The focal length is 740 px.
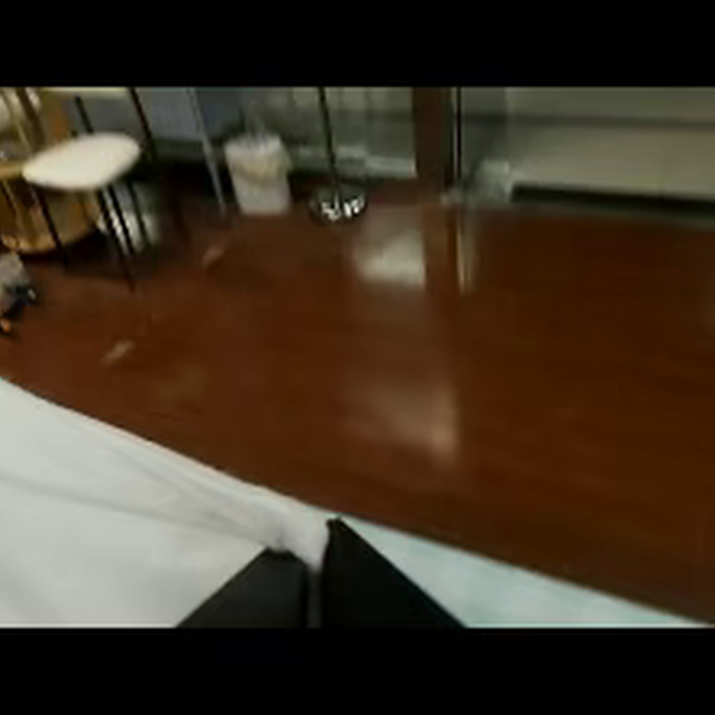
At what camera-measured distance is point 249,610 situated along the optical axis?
13.3 cm

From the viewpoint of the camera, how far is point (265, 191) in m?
3.267

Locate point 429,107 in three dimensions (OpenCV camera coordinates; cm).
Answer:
(28.2, -98.1, 299.2)

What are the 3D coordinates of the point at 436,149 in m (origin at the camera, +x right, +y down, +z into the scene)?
(0.318, -0.844, 3.084)

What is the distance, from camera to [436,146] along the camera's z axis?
3077mm

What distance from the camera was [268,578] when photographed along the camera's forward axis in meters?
0.150

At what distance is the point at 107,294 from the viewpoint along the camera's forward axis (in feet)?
9.545

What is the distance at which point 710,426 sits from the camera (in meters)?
2.012

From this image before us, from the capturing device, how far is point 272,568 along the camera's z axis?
6.09 inches

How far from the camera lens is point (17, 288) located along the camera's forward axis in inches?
115.12

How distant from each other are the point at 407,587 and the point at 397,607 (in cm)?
1.0

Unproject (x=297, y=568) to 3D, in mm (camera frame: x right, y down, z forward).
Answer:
(-13, 46, 157)

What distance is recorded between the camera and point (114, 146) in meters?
2.933
